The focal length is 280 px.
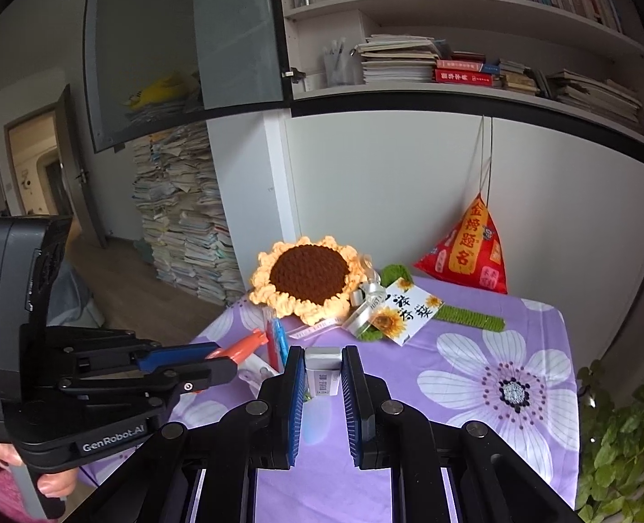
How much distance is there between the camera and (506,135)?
0.46 m

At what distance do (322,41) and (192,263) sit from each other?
116.1 cm

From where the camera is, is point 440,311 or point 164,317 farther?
point 164,317

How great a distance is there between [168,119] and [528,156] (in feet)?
2.40

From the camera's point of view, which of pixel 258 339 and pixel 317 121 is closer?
pixel 258 339

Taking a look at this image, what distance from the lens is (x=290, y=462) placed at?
0.214 feet

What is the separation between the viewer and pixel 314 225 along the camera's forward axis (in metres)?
0.83

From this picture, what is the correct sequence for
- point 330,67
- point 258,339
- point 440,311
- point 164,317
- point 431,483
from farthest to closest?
point 164,317
point 330,67
point 440,311
point 258,339
point 431,483

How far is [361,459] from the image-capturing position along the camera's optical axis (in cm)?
6.5

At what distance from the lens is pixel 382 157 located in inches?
24.91

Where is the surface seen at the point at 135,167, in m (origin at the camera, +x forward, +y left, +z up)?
(1.216, 1.007, 0.530)

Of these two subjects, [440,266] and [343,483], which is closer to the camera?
[343,483]

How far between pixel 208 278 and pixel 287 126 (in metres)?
0.90

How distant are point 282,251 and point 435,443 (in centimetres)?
47.4

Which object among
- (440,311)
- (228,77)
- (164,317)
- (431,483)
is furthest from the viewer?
(164,317)

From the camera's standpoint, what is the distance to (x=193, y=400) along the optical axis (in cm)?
31.5

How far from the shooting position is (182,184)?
108.1 cm

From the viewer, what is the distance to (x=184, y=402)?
0.31m

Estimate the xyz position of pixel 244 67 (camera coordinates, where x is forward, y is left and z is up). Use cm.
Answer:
(55.6, 19.0, 48.7)

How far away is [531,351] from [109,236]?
373.9 cm

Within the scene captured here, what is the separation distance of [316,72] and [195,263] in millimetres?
1056

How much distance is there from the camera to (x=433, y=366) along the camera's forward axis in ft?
1.09

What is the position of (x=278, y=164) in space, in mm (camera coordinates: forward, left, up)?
(739, 119, 270)
